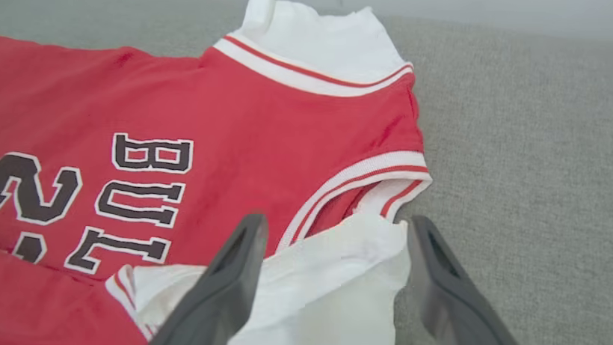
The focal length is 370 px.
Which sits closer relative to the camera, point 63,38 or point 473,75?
point 473,75

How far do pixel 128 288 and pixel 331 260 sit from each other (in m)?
0.11

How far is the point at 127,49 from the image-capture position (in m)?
0.30

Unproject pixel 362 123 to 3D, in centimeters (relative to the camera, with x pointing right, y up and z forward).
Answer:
(3.6, 3.2, 23.4)

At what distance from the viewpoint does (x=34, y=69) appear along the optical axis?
30.8 cm

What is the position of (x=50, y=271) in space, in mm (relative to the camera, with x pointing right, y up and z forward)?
(-141, -55, 214)

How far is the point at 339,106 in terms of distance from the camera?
24.9 cm

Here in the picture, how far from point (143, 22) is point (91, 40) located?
52 mm

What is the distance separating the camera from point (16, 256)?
22.6 cm

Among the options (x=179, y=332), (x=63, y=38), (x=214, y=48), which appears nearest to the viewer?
(x=179, y=332)

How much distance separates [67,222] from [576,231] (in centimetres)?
29.6

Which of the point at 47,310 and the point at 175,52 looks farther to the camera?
the point at 175,52

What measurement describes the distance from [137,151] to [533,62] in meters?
0.29

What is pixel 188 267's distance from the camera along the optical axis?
0.655 feet

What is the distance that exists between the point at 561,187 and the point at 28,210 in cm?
32.7

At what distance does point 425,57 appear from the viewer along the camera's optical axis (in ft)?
0.91

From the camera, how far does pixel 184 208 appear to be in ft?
0.72

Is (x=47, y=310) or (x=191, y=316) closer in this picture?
(x=191, y=316)

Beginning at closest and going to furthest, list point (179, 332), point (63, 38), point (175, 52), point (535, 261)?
point (179, 332) → point (535, 261) → point (175, 52) → point (63, 38)

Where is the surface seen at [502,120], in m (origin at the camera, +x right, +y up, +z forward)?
(0.131, 0.035, 0.233)

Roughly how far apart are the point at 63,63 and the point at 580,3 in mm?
525

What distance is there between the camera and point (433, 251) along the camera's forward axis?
0.09 metres

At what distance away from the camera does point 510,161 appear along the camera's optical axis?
0.709 ft
